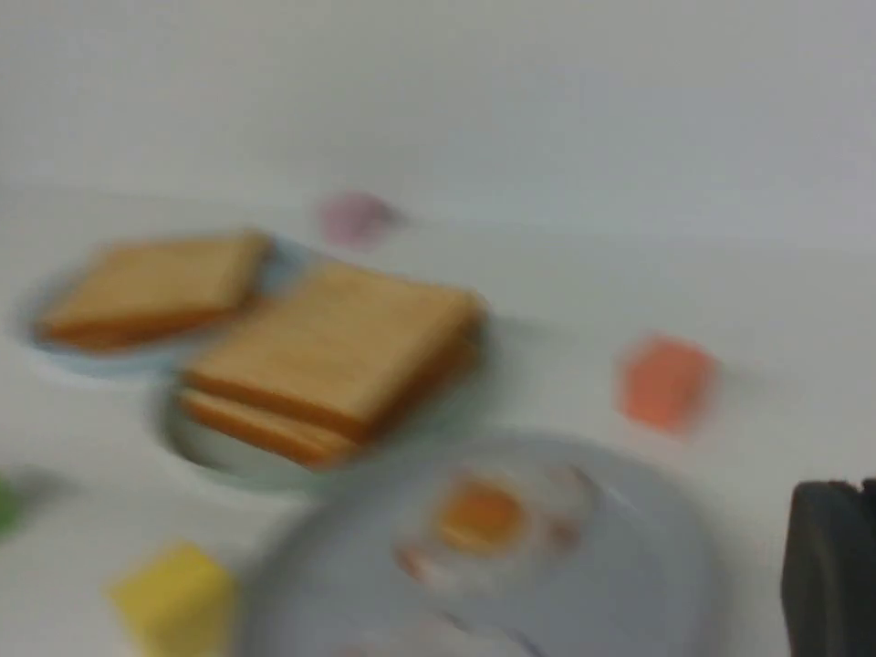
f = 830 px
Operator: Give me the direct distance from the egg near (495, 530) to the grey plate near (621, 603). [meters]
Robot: 0.061 m
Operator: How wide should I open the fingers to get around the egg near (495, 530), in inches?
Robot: 3.3 in
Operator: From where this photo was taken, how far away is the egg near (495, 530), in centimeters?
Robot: 35.3 cm
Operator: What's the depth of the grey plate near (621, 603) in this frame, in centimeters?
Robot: 33.0 cm
